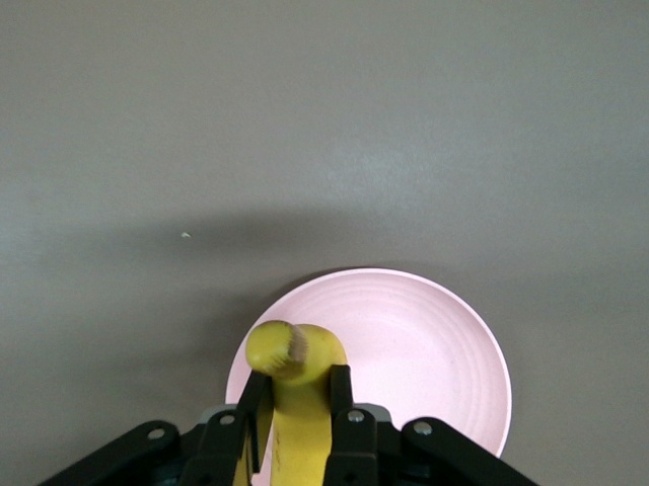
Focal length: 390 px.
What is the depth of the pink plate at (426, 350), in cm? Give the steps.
True span ≈ 17.5 cm
Edge pixels: (305, 283), (511, 416)
Span in the image = √((511 - 305)² + (416 - 283)²) = 245 px
Depth = focal length · true span / span in the image = 390 · 17.5 / 245 = 27.9 cm
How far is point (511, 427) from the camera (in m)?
0.303
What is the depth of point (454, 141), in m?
0.284
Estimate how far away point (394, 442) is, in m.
0.112
